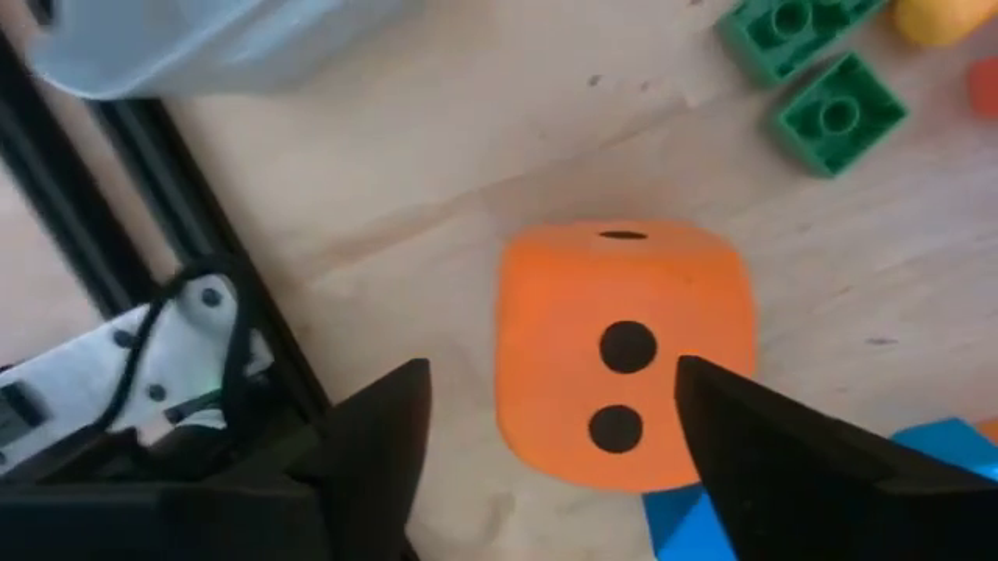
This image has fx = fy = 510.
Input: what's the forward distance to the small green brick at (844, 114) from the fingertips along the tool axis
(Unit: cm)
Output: 9.3 cm along the approach axis.
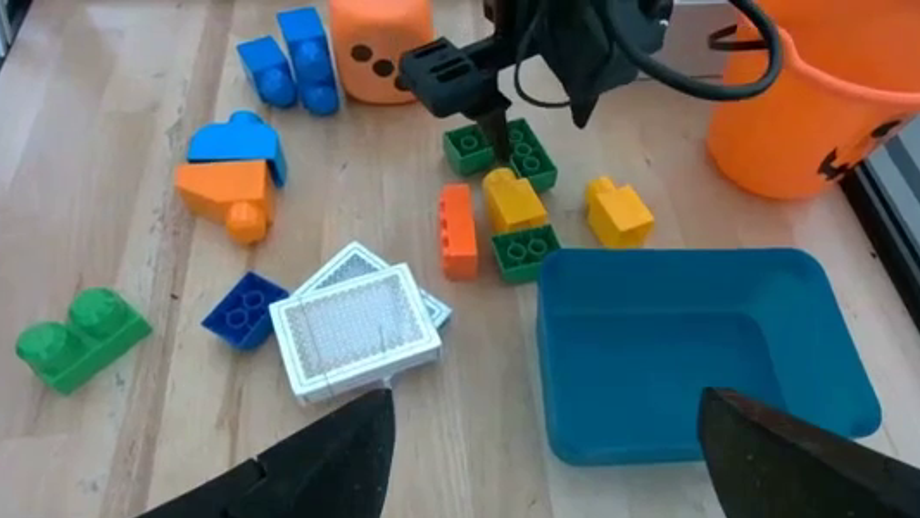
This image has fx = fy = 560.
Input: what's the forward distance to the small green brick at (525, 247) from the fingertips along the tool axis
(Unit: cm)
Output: 30.6 cm along the approach axis.
